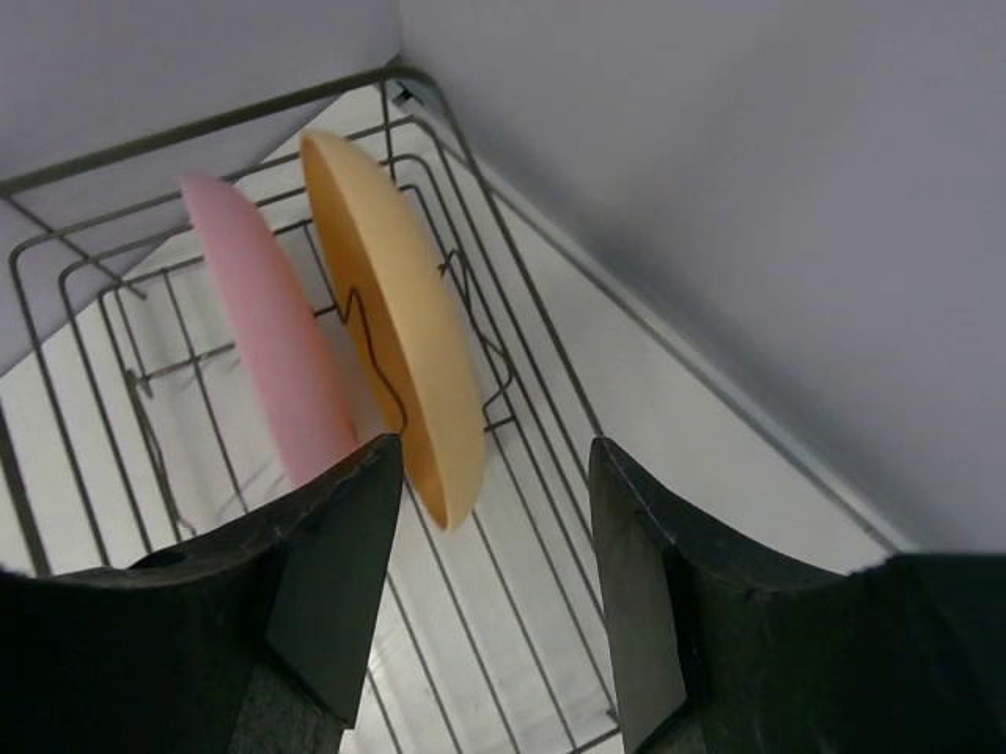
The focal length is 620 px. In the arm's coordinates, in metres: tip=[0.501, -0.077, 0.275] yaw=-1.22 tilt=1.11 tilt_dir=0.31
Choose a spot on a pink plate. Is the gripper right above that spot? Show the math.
Pink plate: at (285, 352)
Spot straight below the gripper: (486, 480)
Gap right in the picture ≈ -0.071 m
Gap up in the picture ≈ 0.040 m
Picture right, in the arm's axes = (cos(yaw), sin(yaw)) = (cos(-1.22), sin(-1.22)) = (0.344, -0.939)
Picture up, in the arm's axes = (-sin(yaw), cos(yaw)) = (0.939, 0.344)
Move = gap right · picture right + gap up · picture up = -0.071 · (0.344, -0.939) + 0.040 · (0.939, 0.344) = (0.013, 0.080) m
New position = tip + move = (0.501, -0.077) + (0.013, 0.080) = (0.514, 0.003) m
Length of the move = √(0.013² + 0.080²) = 0.081 m
Lined up (within 0.02 m)? 0.081 ≥ 0.02, so no
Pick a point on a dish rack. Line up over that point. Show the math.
Dish rack: at (145, 451)
Spot straight below the gripper: (486, 480)
Gap right in the picture ≈ -0.208 m
Gap up in the picture ≈ 0.024 m
Picture right, in the arm's axes = (cos(yaw), sin(yaw)) = (cos(-1.22), sin(-1.22)) = (0.344, -0.939)
Picture up, in the arm's axes = (-sin(yaw), cos(yaw)) = (0.939, 0.344)
Move = gap right · picture right + gap up · picture up = -0.208 · (0.344, -0.939) + 0.024 · (0.939, 0.344) = (-0.049, 0.204) m
New position = tip + move = (0.501, -0.077) + (-0.049, 0.204) = (0.452, 0.127) m
Length of the move = √((-0.049)² + 0.204²) = 0.210 m
Lined up already (within 0.02 m)? 0.210 ≥ 0.02, so no
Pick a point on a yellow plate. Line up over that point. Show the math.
Yellow plate: at (379, 255)
Spot straight below the gripper: (486, 480)
Gap right in the picture ≈ -0.038 m
Gap up in the picture ≈ 0.071 m
Picture right, in the arm's axes = (cos(yaw), sin(yaw)) = (cos(-1.22), sin(-1.22)) = (0.344, -0.939)
Picture up, in the arm's axes = (-sin(yaw), cos(yaw)) = (0.939, 0.344)
Move = gap right · picture right + gap up · picture up = -0.038 · (0.344, -0.939) + 0.071 · (0.939, 0.344) = (0.054, 0.060) m
New position = tip + move = (0.501, -0.077) + (0.054, 0.060) = (0.555, -0.017) m
Length of the move = √(0.054² + 0.060²) = 0.081 m
Lined up already (within 0.02 m)? 0.081 ≥ 0.02, so no
